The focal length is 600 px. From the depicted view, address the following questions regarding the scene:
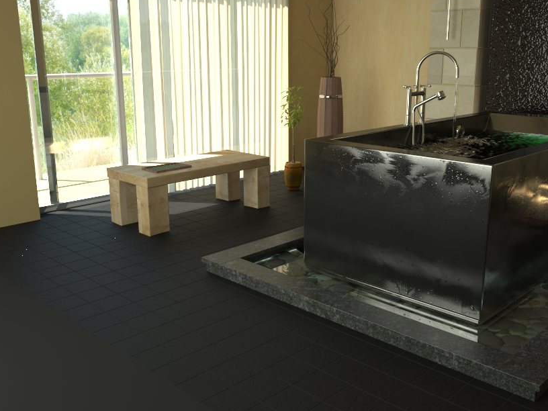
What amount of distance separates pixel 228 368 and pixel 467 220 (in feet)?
3.91

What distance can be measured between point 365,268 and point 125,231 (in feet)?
6.11

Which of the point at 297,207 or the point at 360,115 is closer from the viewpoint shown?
the point at 297,207

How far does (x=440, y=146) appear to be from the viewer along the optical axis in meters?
3.67

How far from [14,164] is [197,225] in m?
1.35

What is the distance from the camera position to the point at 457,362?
2.30 meters

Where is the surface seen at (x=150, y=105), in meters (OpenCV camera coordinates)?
(-1.01, -0.82, 4.90)

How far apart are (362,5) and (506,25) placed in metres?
1.72

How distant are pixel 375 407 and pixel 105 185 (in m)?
3.48

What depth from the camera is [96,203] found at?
492cm

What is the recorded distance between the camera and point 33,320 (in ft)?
9.18

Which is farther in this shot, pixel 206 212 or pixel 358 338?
pixel 206 212

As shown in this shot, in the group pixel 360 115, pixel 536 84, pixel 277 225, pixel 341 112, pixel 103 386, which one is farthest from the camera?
pixel 360 115

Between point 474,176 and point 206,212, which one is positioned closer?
point 474,176

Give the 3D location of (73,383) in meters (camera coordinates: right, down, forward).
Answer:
(-0.75, 0.67, 2.27)

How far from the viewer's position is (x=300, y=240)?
3699 mm

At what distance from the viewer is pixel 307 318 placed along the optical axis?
2774 millimetres

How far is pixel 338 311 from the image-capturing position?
105 inches

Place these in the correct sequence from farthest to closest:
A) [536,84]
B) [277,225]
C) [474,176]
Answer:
[536,84] → [277,225] → [474,176]

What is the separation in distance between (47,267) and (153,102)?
6.20ft

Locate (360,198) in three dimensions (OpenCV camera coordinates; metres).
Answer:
(0.43, -0.04, 2.98)

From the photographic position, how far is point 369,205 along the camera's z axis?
294 centimetres

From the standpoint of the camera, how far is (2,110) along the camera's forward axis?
413 cm
